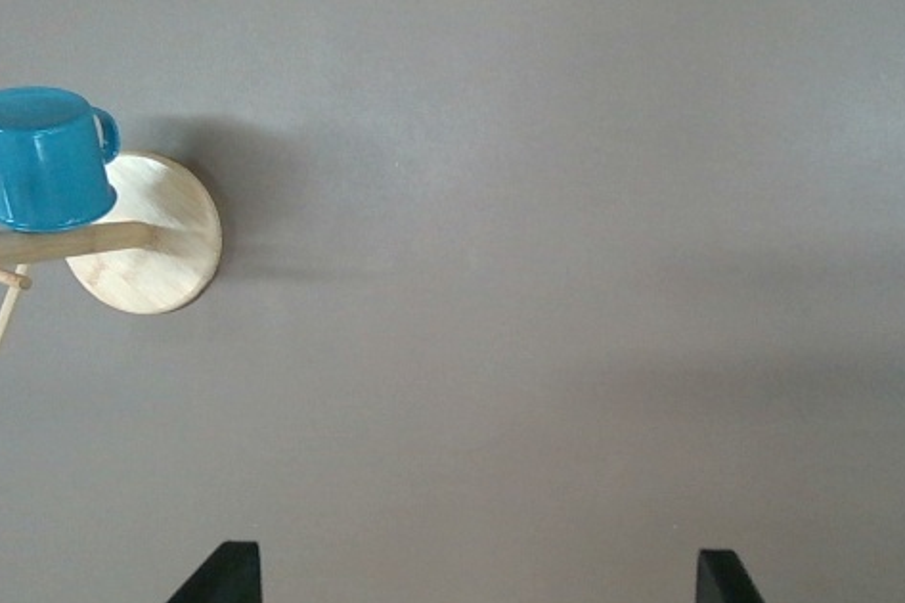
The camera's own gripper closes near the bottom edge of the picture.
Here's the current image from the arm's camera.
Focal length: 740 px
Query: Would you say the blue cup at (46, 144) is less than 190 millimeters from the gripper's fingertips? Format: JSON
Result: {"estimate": false}
